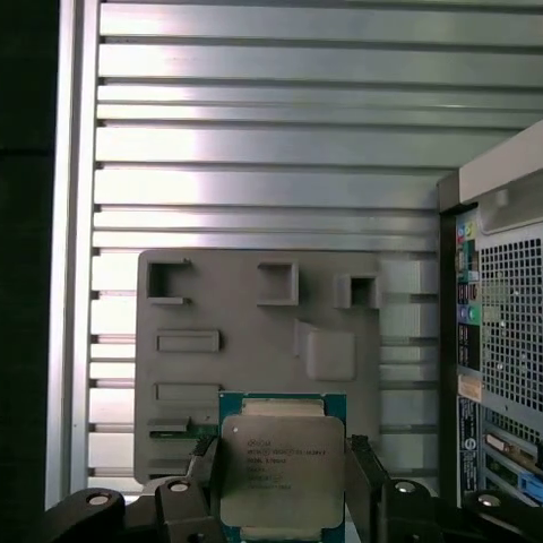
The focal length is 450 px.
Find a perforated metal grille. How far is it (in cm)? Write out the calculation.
Pixel: (517, 283)
Endpoints: (516, 243), (520, 403)
Size in pixels = √((520 - 516)² + (403 - 243)²) = 160 px
Physical size ≈ 11.0 cm
Depth = focal length · physical size / size in pixels = 450 · 11.0 / 160 = 30.9 cm
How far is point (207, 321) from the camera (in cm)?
40.0
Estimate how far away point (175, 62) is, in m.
0.42
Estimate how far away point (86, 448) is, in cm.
40.0
